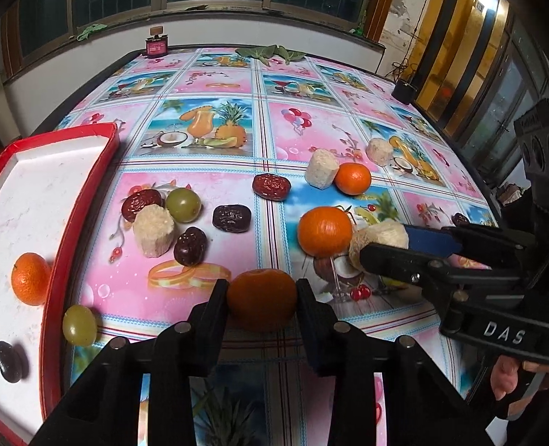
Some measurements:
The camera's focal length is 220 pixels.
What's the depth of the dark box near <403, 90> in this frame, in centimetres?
44.3
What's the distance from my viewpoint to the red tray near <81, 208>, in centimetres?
11.4
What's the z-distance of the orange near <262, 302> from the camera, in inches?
3.9
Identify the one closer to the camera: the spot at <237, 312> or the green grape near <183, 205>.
spot at <237, 312>
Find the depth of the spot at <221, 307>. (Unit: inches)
3.7
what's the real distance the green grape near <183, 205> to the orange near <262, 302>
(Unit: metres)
0.085
